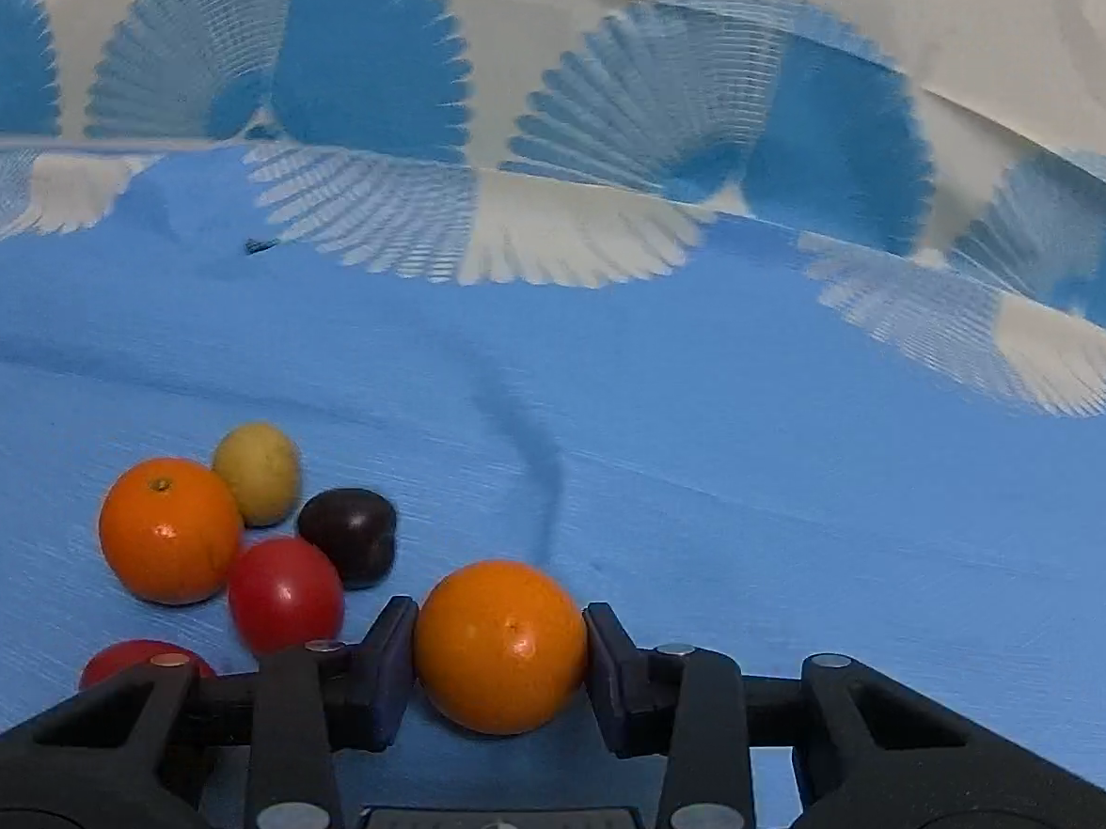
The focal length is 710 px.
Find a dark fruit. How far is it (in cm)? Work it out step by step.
Pixel: (349, 522)
Edge pixels: (322, 492), (389, 569)
Span in pixels = sqrt((389 - 322)^2 + (569 - 492)^2) = 102 px
Actual span: about 2.6 cm
Depth = focal length * actual span / span in pixels = 710 * 2.6 / 102 = 18.1 cm
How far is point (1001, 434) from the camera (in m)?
0.261
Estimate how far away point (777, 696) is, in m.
0.089
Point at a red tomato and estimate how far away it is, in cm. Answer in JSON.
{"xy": [286, 586], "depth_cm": 15.1}
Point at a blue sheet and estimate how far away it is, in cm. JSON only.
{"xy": [715, 458], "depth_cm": 22.7}
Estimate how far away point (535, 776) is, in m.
0.142
